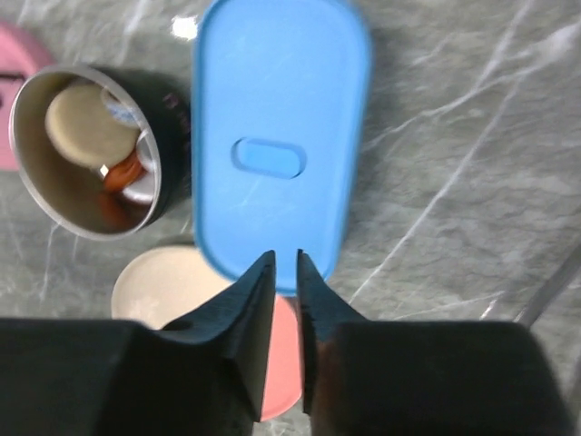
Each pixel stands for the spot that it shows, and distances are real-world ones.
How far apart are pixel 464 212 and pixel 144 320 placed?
317 millimetres

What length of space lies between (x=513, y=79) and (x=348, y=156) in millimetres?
113

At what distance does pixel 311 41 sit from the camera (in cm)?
19.1

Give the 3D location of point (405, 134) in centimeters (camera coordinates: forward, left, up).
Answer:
(24.3, -7.4, 5.5)

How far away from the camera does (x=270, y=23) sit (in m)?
0.19

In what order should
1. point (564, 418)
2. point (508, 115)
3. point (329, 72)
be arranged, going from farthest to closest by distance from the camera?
point (508, 115) > point (329, 72) > point (564, 418)

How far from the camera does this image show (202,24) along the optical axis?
0.20 metres

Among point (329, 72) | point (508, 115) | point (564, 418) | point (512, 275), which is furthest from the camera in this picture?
point (512, 275)

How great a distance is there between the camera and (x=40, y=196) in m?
0.26

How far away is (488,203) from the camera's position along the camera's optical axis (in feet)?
0.80

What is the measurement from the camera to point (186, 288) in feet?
1.10

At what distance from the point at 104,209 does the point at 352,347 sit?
12.07 inches

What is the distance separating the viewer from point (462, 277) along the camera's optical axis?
0.27m

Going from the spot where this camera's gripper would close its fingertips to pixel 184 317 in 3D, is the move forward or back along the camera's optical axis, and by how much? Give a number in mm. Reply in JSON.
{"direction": "back", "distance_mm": 66}

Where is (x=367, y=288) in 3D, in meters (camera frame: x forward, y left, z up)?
(0.294, -0.058, -0.059)

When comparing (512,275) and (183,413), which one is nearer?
(183,413)

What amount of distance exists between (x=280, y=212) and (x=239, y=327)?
0.522ft

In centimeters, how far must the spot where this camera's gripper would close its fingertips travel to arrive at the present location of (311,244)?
8.6

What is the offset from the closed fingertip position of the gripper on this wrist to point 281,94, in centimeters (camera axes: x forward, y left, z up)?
(5.6, 0.3, 8.8)

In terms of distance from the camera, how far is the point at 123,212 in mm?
295

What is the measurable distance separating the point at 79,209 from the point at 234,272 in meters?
0.14

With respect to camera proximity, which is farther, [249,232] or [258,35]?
[249,232]

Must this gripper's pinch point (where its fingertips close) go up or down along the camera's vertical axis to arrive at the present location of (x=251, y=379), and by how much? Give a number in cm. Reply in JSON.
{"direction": "down", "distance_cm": 2.2}

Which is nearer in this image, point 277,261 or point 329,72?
point 329,72

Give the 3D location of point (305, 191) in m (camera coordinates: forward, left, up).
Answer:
(0.223, -0.005, 0.015)

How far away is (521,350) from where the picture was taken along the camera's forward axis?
33 mm

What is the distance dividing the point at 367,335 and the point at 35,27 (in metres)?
0.37
